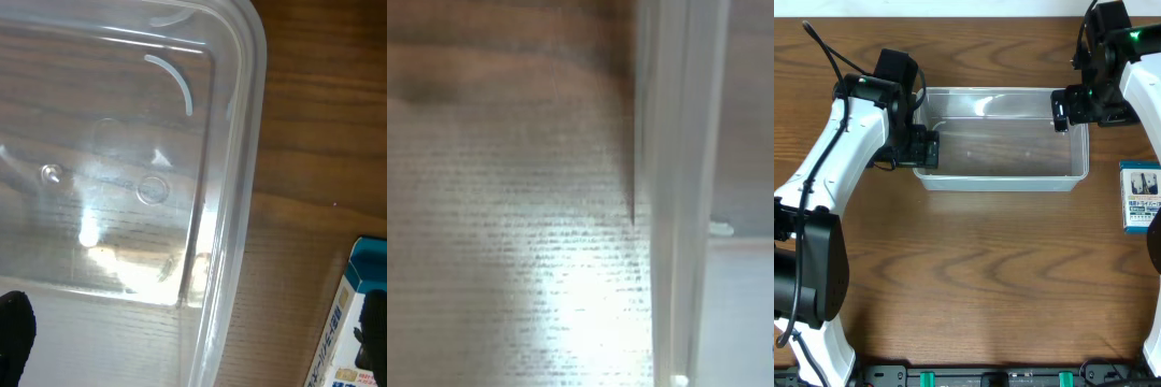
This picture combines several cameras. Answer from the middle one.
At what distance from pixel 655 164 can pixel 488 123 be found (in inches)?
2.46

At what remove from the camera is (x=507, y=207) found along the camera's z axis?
17.6 centimetres

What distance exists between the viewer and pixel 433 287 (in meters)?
0.19

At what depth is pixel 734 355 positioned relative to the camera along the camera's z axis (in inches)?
8.28

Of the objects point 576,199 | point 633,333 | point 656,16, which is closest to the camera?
point 656,16

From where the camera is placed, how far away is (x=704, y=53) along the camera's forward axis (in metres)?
0.16

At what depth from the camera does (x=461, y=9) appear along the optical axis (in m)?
0.15

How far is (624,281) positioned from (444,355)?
84mm

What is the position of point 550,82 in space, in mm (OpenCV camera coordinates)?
(-11, -38, 160)

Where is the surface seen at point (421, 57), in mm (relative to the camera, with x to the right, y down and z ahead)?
(-54, -46, 153)

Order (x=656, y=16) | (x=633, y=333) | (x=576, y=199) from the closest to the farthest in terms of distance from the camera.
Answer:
(x=656, y=16) → (x=576, y=199) → (x=633, y=333)

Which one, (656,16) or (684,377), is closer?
(656,16)

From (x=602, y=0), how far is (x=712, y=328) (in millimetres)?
141

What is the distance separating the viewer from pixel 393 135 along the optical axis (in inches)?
6.40

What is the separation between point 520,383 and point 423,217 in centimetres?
8.8

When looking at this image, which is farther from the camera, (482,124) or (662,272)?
(662,272)

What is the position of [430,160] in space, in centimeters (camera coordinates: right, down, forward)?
(-5.5, -1.2, 16.7)

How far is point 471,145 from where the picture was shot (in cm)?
16.6

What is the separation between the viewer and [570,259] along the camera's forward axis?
0.612 ft

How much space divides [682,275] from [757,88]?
78 millimetres

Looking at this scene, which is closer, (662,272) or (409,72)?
(409,72)

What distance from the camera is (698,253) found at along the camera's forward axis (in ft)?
0.62

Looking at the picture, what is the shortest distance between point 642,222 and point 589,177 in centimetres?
2.8
